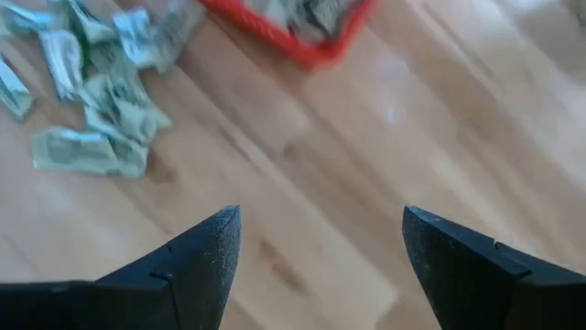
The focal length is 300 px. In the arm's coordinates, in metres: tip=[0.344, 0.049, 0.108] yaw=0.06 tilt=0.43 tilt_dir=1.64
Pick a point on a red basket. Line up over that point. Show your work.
Red basket: pixel (312, 56)
Where the gripper would land: (312, 201)
Error right in the image ≈ -0.002 m
Error up in the image ≈ 0.088 m
Image right, in the arm's axes = (cos(yaw), sin(yaw)) = (cos(0.06), sin(0.06)) = (0.998, 0.060)
Image up, in the arm's axes = (-sin(yaw), cos(yaw)) = (-0.060, 0.998)
Move = error right · image right + error up · image up = -0.002 · (0.998, 0.060) + 0.088 · (-0.060, 0.998) = (-0.007, 0.088) m
Goal = tip + move = (0.344, 0.049) + (-0.007, 0.088) = (0.337, 0.137) m
Length of the move = √((-0.007)² + 0.088²) = 0.088 m
Lined up already (within 0.02 m)? 0.088 ≥ 0.02, so no
